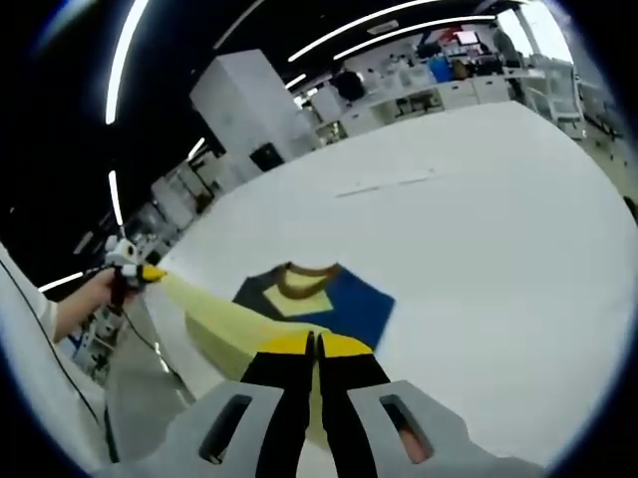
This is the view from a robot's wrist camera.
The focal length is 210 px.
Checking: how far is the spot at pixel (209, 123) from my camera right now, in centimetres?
About 288.7 cm

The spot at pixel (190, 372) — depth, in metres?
About 0.314 m

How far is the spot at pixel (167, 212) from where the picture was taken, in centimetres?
About 545.7 cm

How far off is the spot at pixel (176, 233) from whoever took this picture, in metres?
About 5.608 m

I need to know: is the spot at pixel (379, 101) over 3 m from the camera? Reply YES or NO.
NO

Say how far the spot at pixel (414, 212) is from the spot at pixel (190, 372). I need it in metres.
About 0.537 m

